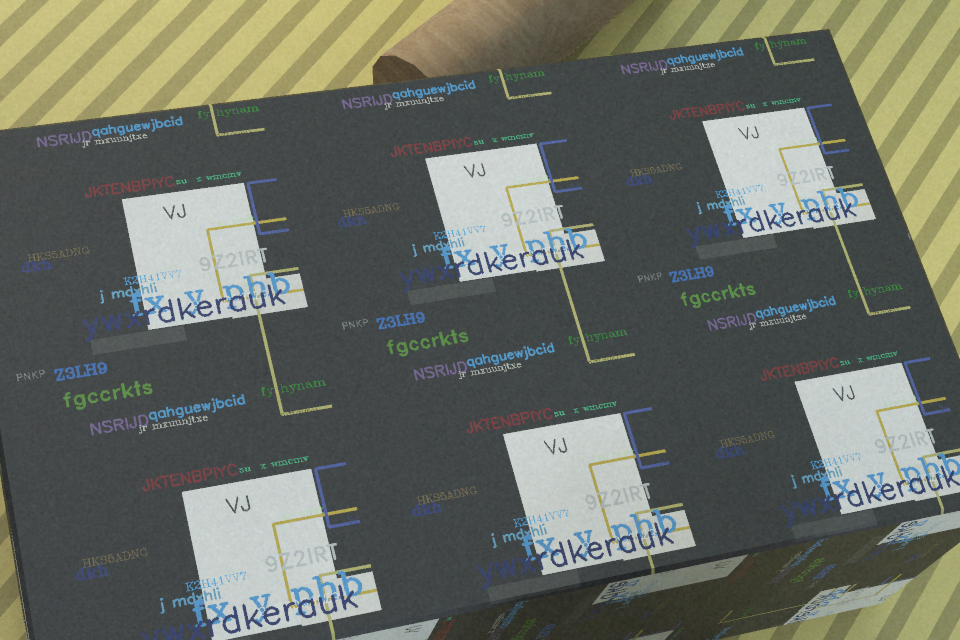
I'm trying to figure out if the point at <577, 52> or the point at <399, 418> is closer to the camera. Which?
Measured from the camera, the closer of the point at <577, 52> and the point at <399, 418> is the point at <399, 418>.
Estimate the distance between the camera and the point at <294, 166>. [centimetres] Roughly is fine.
Looking through the camera, the point at <294, 166> is about 31 cm away.
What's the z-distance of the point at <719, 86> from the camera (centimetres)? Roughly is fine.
The point at <719, 86> is at a depth of 33 cm.
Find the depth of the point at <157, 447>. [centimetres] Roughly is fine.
Seen from the camera, the point at <157, 447> lies at a depth of 28 cm.
